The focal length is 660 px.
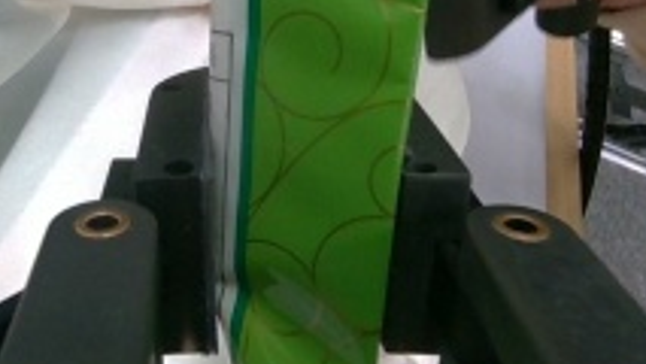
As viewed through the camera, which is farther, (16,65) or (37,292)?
(16,65)

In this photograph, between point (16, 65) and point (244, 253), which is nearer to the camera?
point (244, 253)

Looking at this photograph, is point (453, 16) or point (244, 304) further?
point (453, 16)

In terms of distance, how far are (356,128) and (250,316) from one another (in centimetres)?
2.7

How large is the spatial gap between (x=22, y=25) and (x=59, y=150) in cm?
5.4

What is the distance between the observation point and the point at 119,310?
62mm

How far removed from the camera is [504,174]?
1.161 feet

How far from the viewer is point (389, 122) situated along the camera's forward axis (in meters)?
0.078

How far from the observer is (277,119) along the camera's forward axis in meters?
0.077

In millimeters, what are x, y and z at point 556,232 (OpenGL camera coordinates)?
(27, -6, -81)

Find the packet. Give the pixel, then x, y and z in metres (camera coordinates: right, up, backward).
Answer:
(329, 128), at (0.000, 0.006, -0.077)

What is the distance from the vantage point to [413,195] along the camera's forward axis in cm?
8.4

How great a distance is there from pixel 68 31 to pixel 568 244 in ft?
0.890

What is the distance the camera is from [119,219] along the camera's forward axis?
75mm

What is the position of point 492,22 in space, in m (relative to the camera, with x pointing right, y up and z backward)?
(0.040, 0.039, -0.163)

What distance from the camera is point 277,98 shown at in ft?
0.249

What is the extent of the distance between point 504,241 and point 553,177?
1.008 feet

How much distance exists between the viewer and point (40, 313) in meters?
0.060
